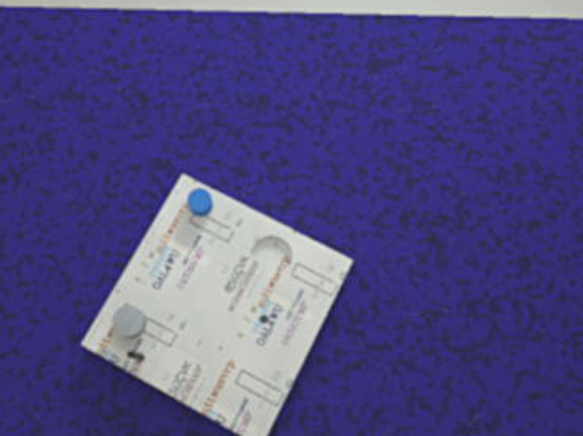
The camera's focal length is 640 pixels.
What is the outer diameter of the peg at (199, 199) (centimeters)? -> 2.4
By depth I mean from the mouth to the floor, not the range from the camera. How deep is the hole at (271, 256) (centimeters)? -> 0.8
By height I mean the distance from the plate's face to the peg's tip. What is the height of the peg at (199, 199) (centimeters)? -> 2.1
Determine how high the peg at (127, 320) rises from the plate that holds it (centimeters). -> 2.2
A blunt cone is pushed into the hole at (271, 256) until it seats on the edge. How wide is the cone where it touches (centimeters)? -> 4.2
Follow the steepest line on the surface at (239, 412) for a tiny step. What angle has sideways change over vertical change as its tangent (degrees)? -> 90
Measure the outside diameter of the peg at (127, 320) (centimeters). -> 2.9
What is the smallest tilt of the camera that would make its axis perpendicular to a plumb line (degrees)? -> 75
